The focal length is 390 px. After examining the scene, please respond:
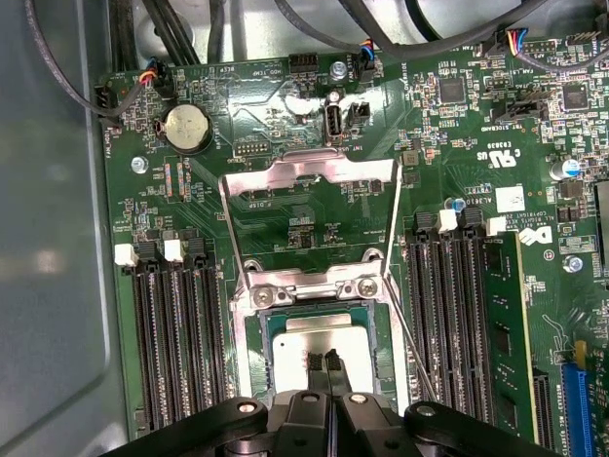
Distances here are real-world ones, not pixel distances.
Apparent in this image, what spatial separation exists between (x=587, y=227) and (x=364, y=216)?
0.10 m

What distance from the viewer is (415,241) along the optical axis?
17.3 centimetres

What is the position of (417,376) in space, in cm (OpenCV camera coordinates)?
(5.1, 6.7, 17.4)

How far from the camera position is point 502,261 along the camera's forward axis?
0.16m

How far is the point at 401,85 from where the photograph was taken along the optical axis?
0.587ft

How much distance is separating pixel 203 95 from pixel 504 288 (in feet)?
0.51

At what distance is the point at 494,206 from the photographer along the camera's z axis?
179mm

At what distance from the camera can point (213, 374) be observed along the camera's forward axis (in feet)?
0.56

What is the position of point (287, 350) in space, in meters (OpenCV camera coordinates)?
(-0.007, 0.053, 0.166)

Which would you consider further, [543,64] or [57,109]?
[543,64]

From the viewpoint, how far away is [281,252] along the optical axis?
0.18 metres

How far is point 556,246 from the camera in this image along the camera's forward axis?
17.9cm

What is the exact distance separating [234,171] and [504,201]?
0.411 feet

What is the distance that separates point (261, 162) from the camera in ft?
0.58

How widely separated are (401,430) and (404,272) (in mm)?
94

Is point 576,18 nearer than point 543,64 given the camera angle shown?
No

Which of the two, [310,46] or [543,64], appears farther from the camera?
[310,46]

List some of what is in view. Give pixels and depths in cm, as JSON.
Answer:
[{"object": "cpu", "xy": [316, 335], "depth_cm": 16.6}]
